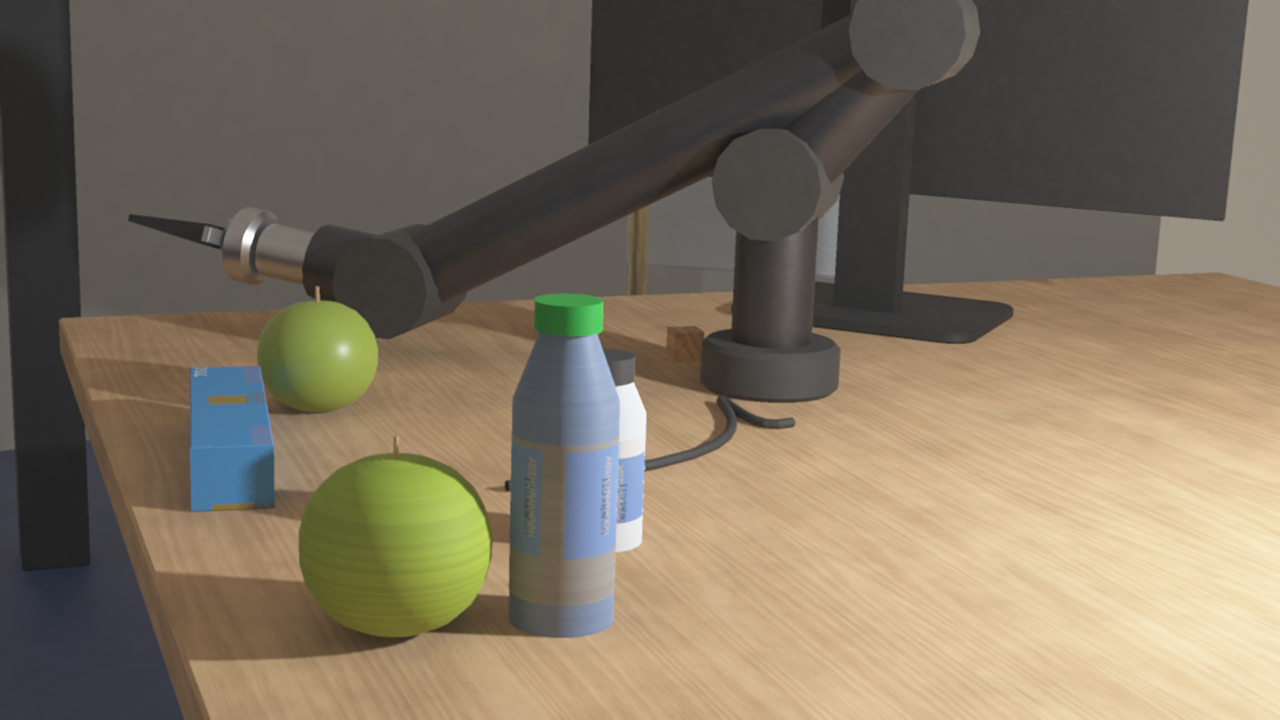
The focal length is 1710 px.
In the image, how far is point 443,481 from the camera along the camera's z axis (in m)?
0.73

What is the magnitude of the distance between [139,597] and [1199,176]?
221.3 cm

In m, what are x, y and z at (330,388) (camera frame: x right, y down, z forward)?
(-0.198, 0.018, 1.094)

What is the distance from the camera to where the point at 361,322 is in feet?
3.66

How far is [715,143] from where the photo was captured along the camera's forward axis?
118.2 centimetres

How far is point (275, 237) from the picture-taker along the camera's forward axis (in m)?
1.31

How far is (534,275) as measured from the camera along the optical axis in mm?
4640

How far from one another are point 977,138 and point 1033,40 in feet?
0.30

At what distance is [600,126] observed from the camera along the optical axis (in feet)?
5.25

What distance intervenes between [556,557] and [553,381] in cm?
7.8

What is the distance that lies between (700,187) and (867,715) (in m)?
2.01

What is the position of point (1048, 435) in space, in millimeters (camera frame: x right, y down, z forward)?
(269, 50, 1129)

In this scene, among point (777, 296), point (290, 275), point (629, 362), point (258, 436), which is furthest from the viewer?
point (290, 275)

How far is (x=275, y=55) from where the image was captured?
13.458ft

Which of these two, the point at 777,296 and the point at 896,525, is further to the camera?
the point at 777,296

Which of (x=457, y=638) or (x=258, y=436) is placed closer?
(x=457, y=638)

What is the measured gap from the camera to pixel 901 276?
1.49 m
